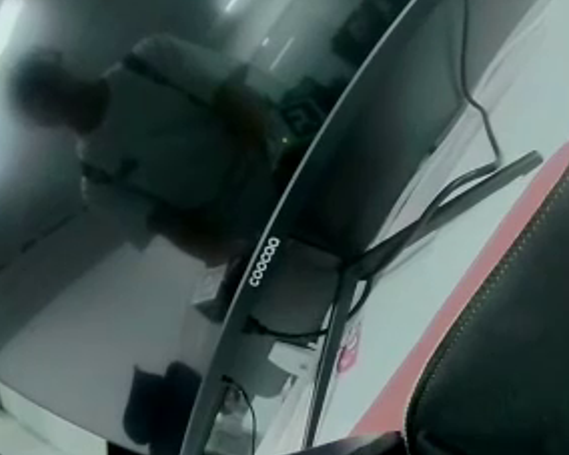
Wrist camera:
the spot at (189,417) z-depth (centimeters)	30.7
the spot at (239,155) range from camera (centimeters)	23.0
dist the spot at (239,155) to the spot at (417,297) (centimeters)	16.5
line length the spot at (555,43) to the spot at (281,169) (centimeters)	27.0
